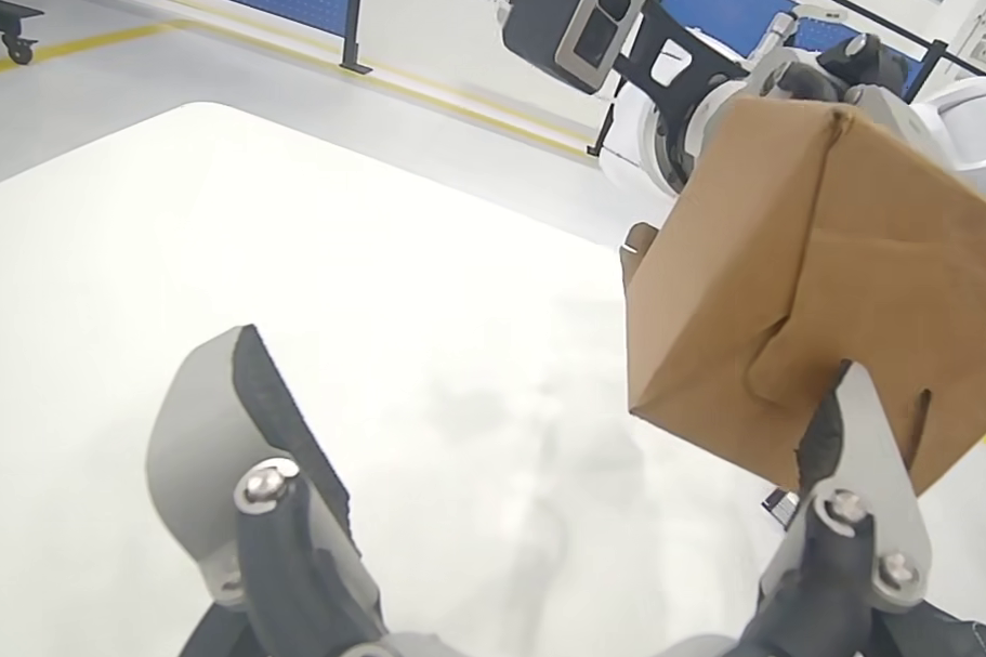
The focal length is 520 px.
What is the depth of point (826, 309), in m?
0.115
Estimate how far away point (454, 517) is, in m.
0.296
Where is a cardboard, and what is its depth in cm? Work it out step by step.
Position in the image: (810, 246)
Edges: (735, 464), (938, 167)
Apparent size = √((938 − 735)² + (464 − 167)²) = 360 px
Actual size ≈ 8.2 cm
Depth = focal length × actual size ÷ apparent size = 520 × 8.2 ÷ 360 = 11.8 cm
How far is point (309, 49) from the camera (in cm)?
270.4
